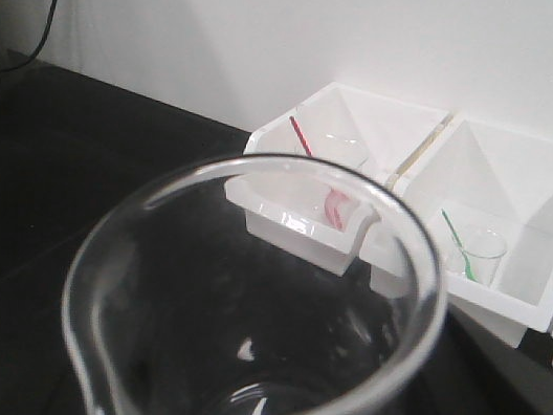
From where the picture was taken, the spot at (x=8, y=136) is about 77.1 centimeters away.
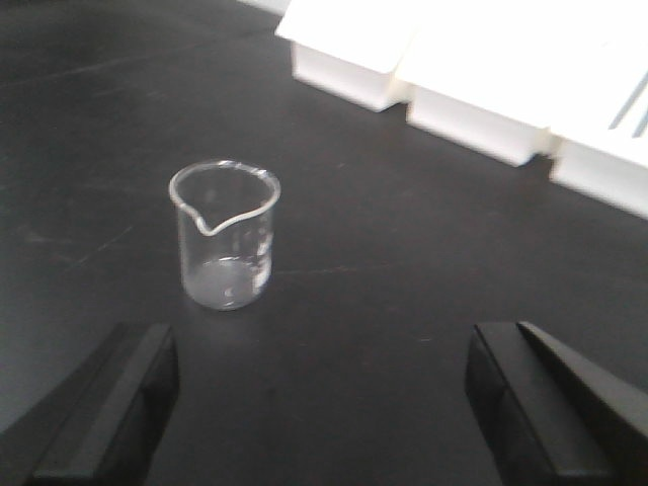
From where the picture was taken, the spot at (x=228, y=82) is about 58.3 centimeters away.
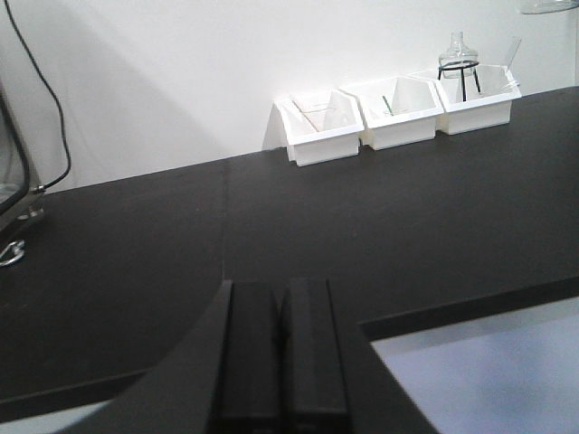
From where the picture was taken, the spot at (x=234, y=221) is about 71.6 centimeters away.
